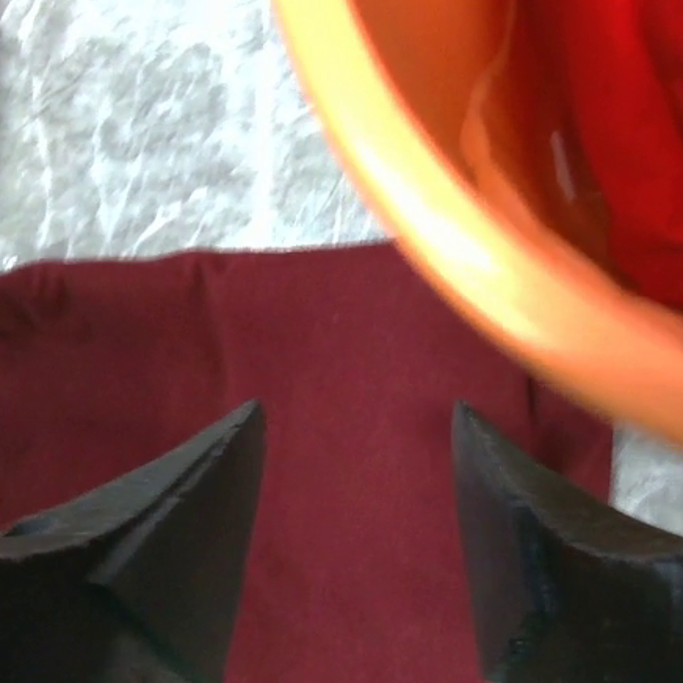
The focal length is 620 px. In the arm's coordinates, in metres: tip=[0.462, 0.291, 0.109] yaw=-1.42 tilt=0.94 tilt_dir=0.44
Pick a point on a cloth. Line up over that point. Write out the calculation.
Cloth: pixel (116, 357)
Spot straight below the gripper: (447, 395)
Error right in the picture ≈ -0.151 m
Error up in the picture ≈ 0.013 m
Picture right, in the arm's axes = (cos(yaw), sin(yaw)) = (cos(-1.42), sin(-1.42)) = (0.150, -0.989)
Picture up, in the arm's axes = (-sin(yaw), cos(yaw)) = (0.989, 0.150)
Move = error right × picture right + error up × picture up = -0.151 × (0.150, -0.989) + 0.013 × (0.989, 0.150) = (-0.010, 0.151) m
New position = tip + move = (0.462, 0.291) + (-0.010, 0.151) = (0.452, 0.442) m
Length of the move = √((-0.010)² + 0.151²) = 0.151 m
Lined up before the move (within 0.02 m)? 0.151 ≥ 0.02, so no
